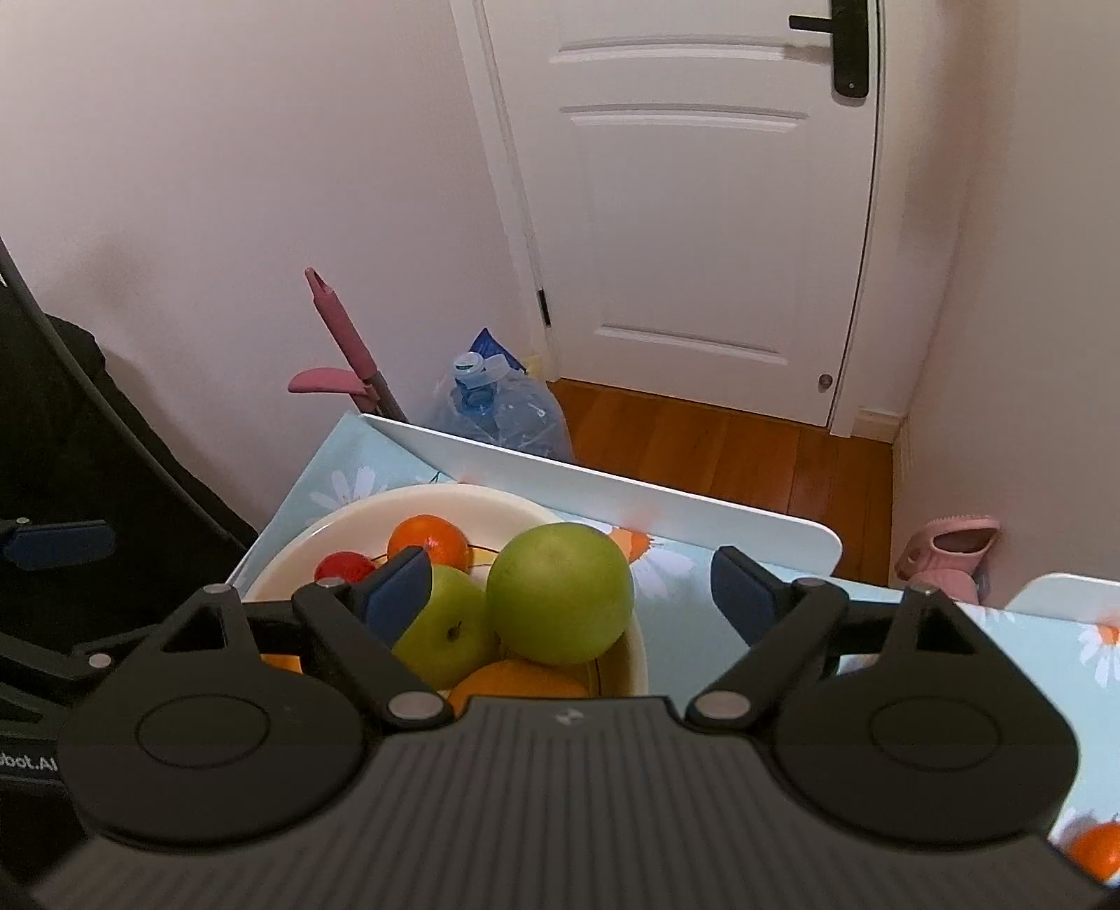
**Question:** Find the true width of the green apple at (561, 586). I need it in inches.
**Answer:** 2.0

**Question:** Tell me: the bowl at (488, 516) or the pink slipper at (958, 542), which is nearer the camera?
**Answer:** bowl

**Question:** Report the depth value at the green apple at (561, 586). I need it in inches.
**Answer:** 6.5

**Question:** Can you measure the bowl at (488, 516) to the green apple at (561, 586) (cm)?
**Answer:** 9.5

